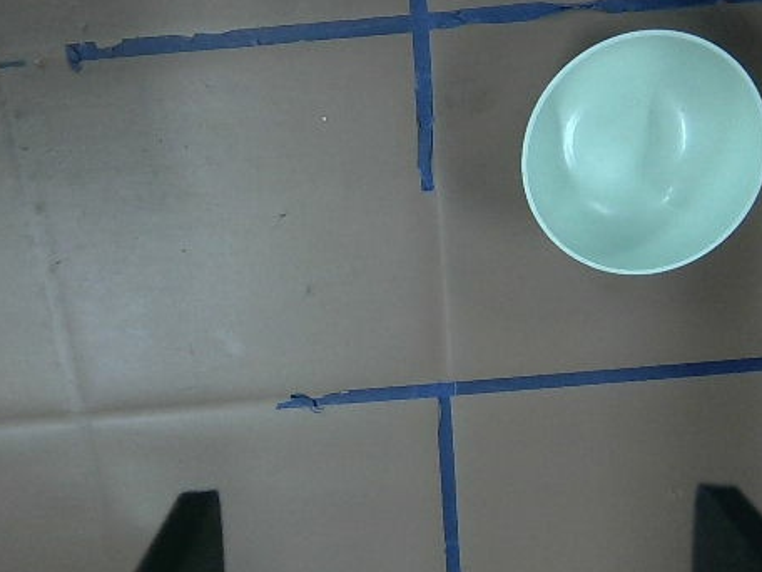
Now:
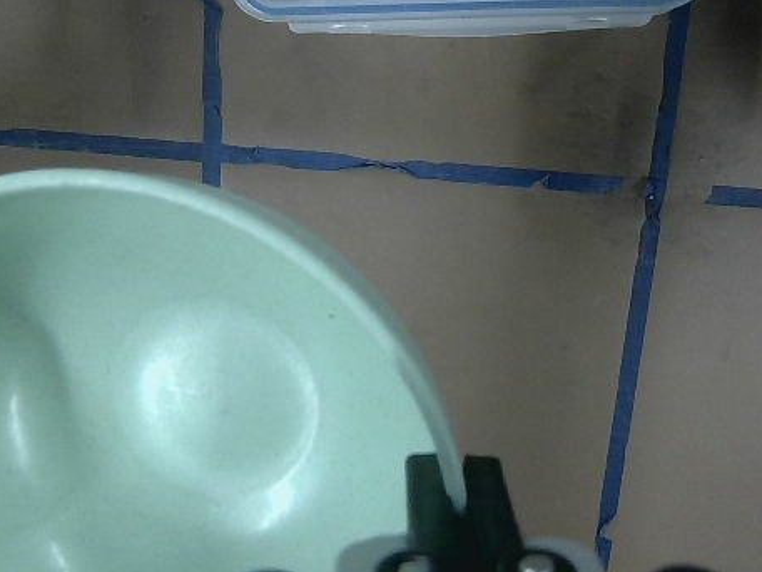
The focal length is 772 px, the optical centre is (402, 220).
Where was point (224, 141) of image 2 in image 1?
[430, 9]
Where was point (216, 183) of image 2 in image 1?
[426, 50]
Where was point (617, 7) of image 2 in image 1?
out of view
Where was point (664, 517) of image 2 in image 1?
out of view
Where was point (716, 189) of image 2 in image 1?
out of view
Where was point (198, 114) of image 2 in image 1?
out of view
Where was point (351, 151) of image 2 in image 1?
out of view
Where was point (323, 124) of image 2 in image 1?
out of view
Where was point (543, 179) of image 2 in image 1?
out of view
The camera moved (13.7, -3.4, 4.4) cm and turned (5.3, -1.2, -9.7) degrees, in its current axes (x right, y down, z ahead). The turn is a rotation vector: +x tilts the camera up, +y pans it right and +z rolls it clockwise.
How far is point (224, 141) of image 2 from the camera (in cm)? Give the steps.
Match in image 1: (430, 9)
Lens distortion: small
With the camera's turn undone = (430, 9) rotated by (-5.3, 1.2, 9.7) degrees = (474, 92)
Parallax in x = 474 - 224 = 250 px
Pixels from centre = 474 - 402 = 72 px
Depth = (focal length * move right - pixels from centre * move ahead) / parallax = (772 * 13.7 - 72 * 4.4) / 250 = (10576.4 - 316.8) / 250 = 10259.6 / 250 = 41.0 cm
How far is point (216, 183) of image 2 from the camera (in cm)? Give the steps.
Match in image 1: (426, 50)
Lens distortion: small
With the camera's turn undone = (426, 50) rotated by (-5.3, 1.2, 9.7) degrees = (464, 131)
Parallax in x = 464 - 216 = 248 px
Pixels from centre = 464 - 402 = 62 px
Depth = (focal length * move right - pixels from centre * move ahead) / parallax = (772 * 13.7 - 62 * 4.4) / 248 = (10576.4 - 272.8) / 248 = 10303.6 / 248 = 41.5 cm
